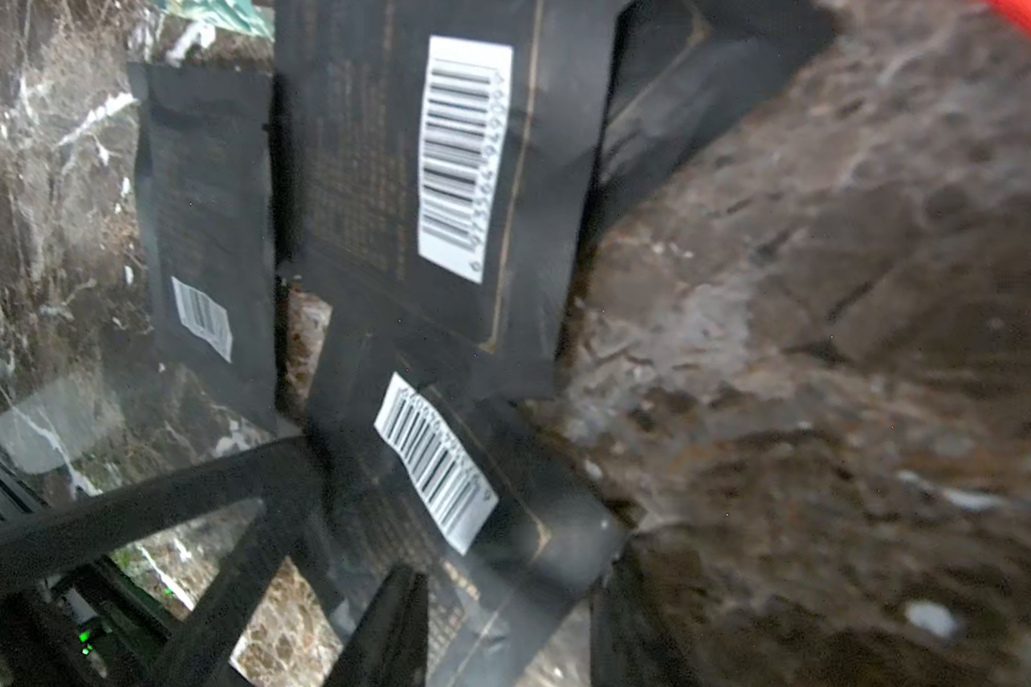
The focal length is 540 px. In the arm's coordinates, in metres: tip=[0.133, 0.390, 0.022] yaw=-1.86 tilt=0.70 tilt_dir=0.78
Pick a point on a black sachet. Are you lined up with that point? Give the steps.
Black sachet: at (441, 473)
Going straight down, the gripper lands at: (538, 550)
Gap right in the image ≈ -0.024 m
Gap up in the image ≈ 0.007 m
Image right, in the arm's axes = (cos(yaw), sin(yaw)) = (cos(-1.86), sin(-1.86)) = (-0.285, -0.958)
Image up, in the arm's axes = (-sin(yaw), cos(yaw)) = (0.958, -0.285)
Move = gap right * image right + gap up * image up = -0.024 * (-0.285, -0.958) + 0.007 * (0.958, -0.285) = (0.014, 0.021) m
New position = tip + move = (0.133, 0.390) + (0.014, 0.021) = (0.147, 0.411) m
Length of the move = sqrt(0.014^2 + 0.021^2) = 0.025 m
Lined up (within 0.02 m)? 0.025 >= 0.02, so no
